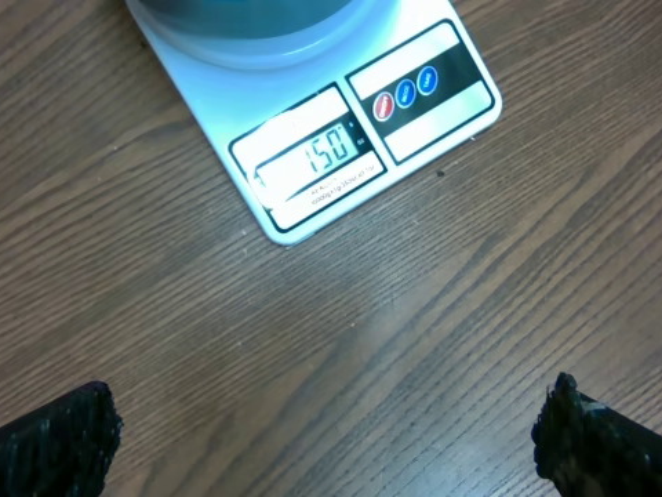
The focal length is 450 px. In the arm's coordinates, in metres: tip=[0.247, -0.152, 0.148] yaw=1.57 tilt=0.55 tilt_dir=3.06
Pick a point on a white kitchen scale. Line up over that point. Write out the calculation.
White kitchen scale: pixel (324, 124)
Spot straight below the gripper: (322, 335)
Offset right in the picture ≈ 0.000 m
Offset up in the picture ≈ 0.114 m
Picture right, in the arm's axes = (cos(yaw), sin(yaw)) = (cos(1.57), sin(1.57)) = (0.001, 1.000)
Picture up, in the arm's axes = (-sin(yaw), cos(yaw)) = (-1.000, 0.001)
Move = offset right · picture right + offset up · picture up = 0.000 · (0.001, 1.000) + 0.114 · (-1.000, 0.001) = (-0.114, 0.000) m
Target = tip + move = (0.247, -0.152) + (-0.114, 0.000) = (0.133, -0.152) m
Length of the move = √((-0.114)² + 0.000²) = 0.114 m
Lined up to begin with (within 0.02 m)? 0.114 ≥ 0.02, so no
